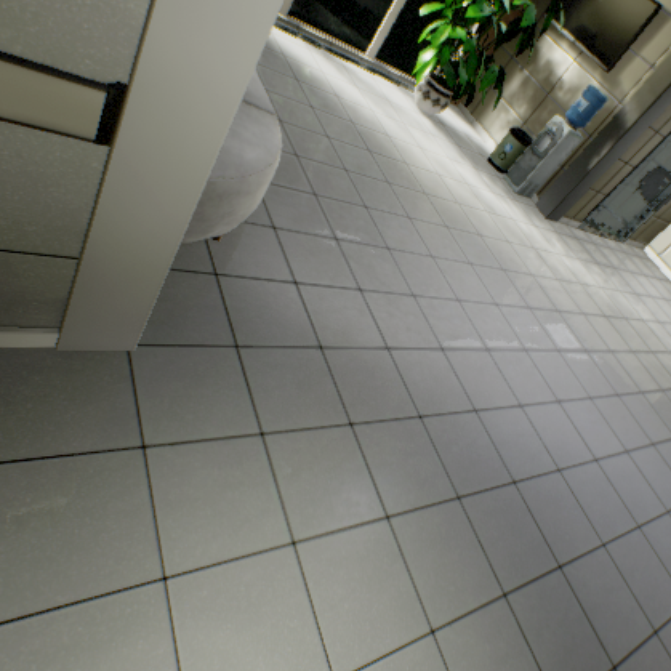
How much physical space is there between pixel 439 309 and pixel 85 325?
8.00ft

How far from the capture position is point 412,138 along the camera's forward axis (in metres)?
6.00

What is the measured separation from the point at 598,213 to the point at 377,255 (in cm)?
482

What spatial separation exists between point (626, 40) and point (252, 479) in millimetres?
6642

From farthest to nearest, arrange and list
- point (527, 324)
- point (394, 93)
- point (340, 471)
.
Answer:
point (394, 93)
point (527, 324)
point (340, 471)

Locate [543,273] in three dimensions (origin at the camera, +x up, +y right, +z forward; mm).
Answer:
(692, 2309, 5369)

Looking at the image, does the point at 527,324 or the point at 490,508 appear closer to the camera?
the point at 490,508

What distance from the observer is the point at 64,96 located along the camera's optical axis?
1426 mm

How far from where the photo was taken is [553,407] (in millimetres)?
3742

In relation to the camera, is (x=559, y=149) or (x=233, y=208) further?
(x=559, y=149)

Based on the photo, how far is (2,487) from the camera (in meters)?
1.86

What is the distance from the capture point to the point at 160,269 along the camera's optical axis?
2059 mm

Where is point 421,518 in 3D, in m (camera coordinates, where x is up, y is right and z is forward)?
(-0.90, 0.44, 2.54)

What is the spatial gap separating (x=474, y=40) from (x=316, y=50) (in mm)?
1988

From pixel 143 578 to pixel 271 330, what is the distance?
135 cm

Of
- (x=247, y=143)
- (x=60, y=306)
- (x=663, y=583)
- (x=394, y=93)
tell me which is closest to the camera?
(x=60, y=306)

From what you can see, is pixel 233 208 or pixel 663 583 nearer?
pixel 233 208

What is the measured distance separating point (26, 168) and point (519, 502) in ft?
9.15

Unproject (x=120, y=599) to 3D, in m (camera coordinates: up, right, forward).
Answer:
(-0.84, -0.67, 1.80)

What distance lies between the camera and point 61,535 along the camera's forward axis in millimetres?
1841

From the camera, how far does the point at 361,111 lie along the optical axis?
5711 millimetres

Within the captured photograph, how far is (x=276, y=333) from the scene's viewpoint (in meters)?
2.87

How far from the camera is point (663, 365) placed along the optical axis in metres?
5.40
